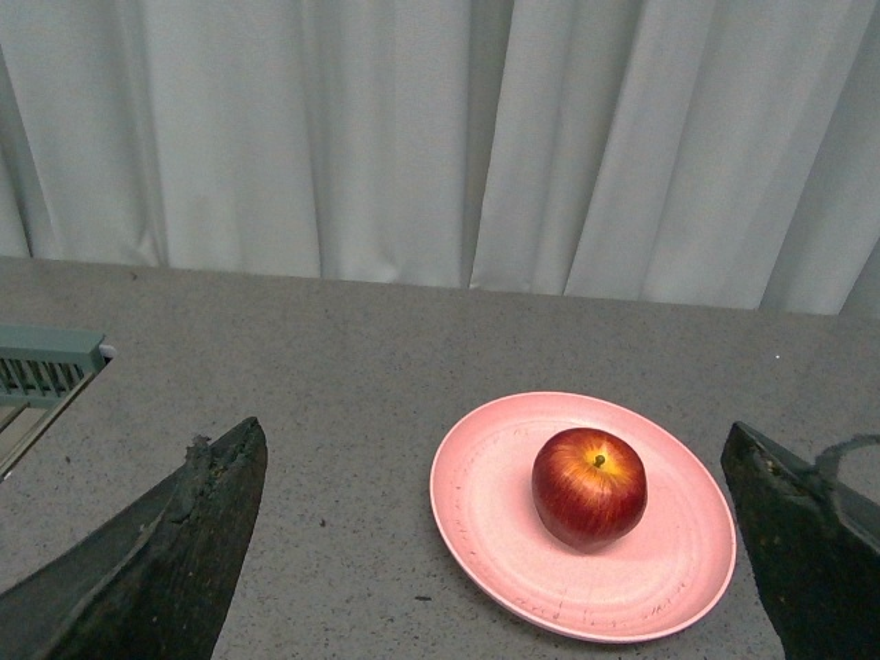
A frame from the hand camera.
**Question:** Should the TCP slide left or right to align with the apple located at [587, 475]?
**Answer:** Right.

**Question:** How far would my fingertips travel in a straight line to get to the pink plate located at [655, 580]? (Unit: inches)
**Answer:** 13.6 in.

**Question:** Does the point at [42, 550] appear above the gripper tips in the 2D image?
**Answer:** No.

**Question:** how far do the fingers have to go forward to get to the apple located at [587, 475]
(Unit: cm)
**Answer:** 19.5 cm.

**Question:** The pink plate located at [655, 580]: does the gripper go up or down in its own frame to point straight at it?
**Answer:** Down.

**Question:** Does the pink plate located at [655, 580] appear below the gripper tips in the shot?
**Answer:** Yes.

